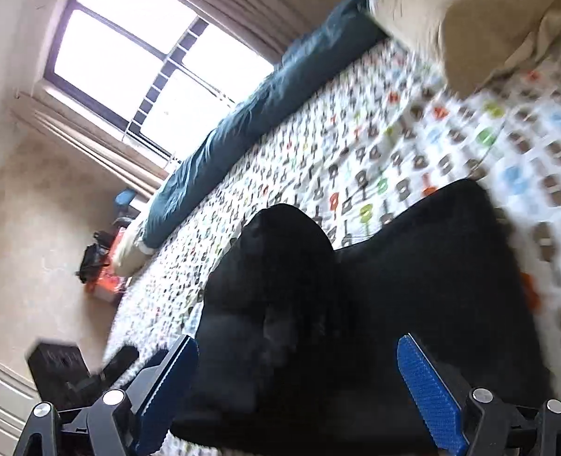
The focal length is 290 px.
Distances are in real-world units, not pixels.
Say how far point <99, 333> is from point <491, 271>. Straight line: 2.528 m.
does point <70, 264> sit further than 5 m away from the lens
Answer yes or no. No.
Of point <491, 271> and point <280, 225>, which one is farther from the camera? Point <280, 225> sits farther back.
